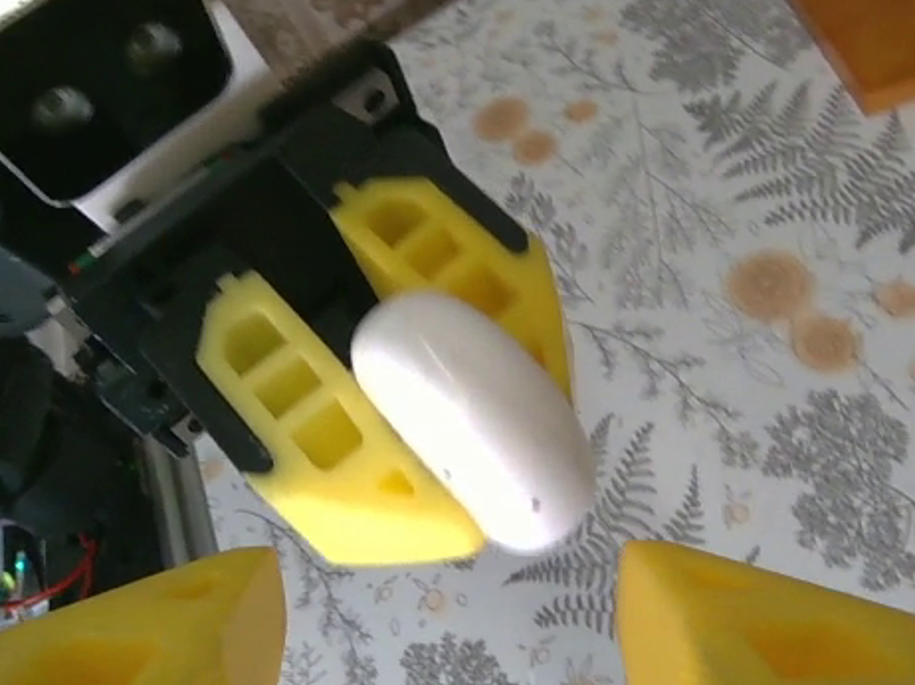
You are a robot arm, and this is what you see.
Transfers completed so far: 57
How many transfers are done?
57 transfers
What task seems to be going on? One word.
Handover
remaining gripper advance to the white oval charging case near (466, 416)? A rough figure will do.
29mm from the fingertips.
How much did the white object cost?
I can't tell the white object's price from a photo.
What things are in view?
A black robot gripper with yellow fingers, a smooth white oval object, two more yellow fingertips, a patterned surface with ferns, and part of an orange object.
